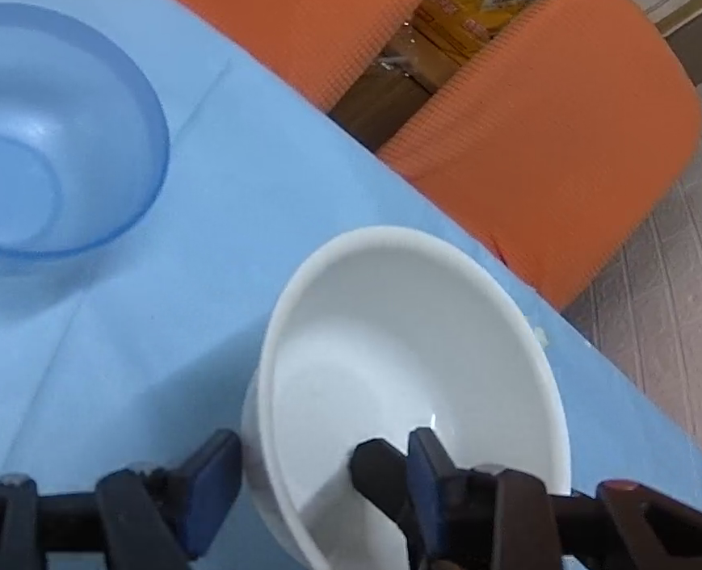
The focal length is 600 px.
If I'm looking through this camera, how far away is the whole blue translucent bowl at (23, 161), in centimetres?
Around 19.7 cm.

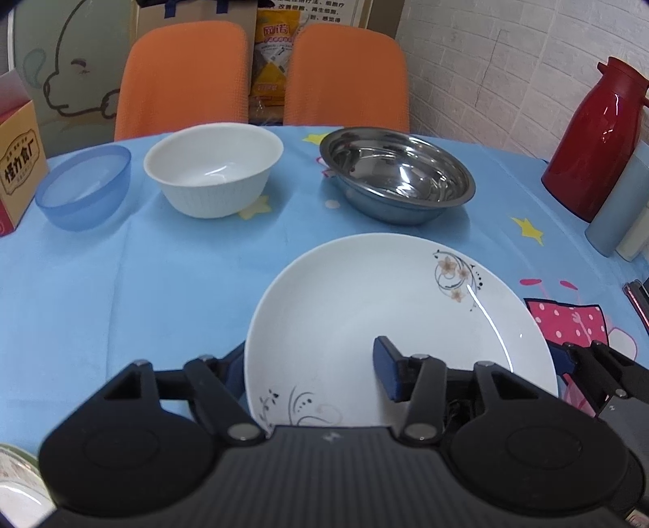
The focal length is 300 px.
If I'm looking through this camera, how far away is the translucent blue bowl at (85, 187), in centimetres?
Around 21.5 cm.

